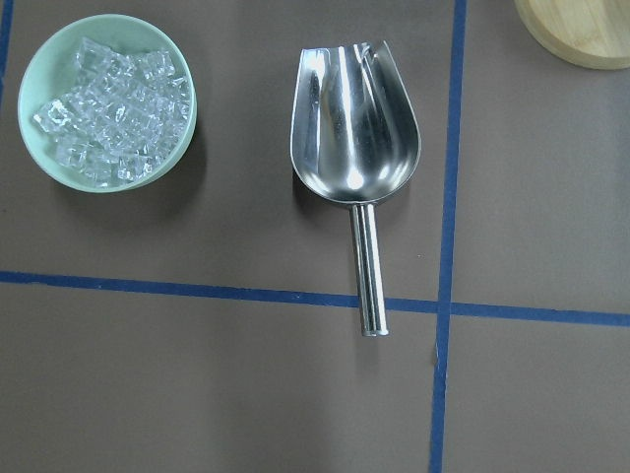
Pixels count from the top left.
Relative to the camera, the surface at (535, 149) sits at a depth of 375 millimeters.
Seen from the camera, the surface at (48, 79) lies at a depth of 356 millimeters.
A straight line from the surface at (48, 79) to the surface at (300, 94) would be 198 millimeters long.
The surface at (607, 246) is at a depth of 367 millimeters.
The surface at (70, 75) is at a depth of 363 millimeters.
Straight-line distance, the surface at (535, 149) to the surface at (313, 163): 185 millimeters.
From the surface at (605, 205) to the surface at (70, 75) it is 444 millimeters.
